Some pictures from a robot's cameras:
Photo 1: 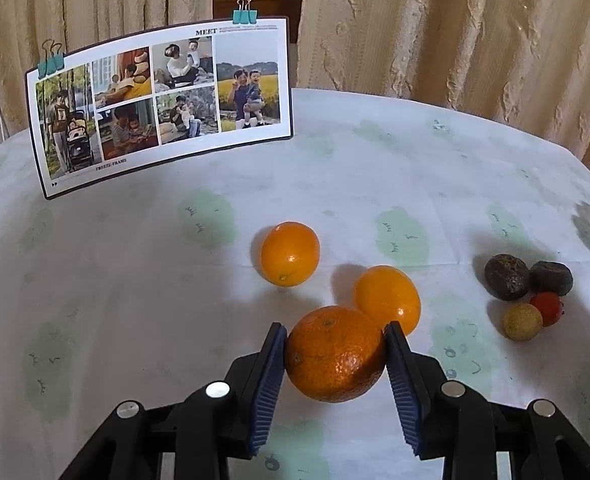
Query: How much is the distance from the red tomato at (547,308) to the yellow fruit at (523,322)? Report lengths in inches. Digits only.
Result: 1.2
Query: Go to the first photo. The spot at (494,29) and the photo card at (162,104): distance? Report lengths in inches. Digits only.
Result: 28.1
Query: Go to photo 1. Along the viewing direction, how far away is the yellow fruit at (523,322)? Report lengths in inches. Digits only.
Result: 6.1
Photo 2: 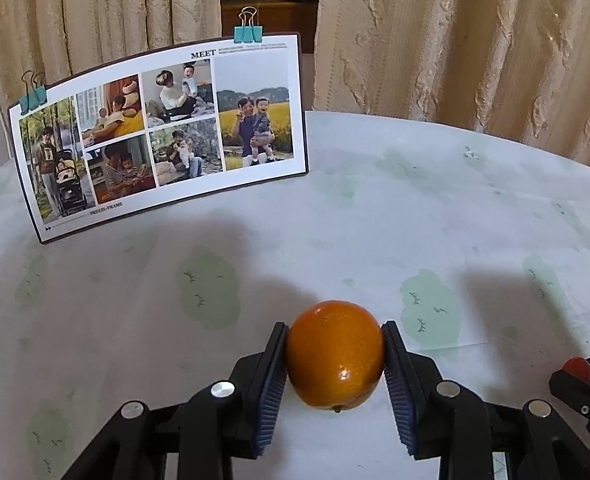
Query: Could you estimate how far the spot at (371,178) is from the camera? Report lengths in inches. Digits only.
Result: 12.0
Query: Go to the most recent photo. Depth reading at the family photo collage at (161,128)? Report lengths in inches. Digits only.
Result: 9.7
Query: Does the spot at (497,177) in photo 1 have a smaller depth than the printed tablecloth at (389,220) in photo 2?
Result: No.
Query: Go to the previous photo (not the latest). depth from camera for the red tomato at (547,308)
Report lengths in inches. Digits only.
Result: 6.3
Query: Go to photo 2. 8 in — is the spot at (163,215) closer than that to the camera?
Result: No.
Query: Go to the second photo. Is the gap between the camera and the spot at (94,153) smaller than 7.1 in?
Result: No.
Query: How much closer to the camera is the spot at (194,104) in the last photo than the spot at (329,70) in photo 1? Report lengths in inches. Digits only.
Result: 13.8
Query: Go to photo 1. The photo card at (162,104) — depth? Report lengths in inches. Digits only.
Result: 10.8
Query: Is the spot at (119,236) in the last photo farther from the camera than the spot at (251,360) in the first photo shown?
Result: Yes.
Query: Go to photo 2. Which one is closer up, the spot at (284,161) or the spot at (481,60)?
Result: spot at (284,161)
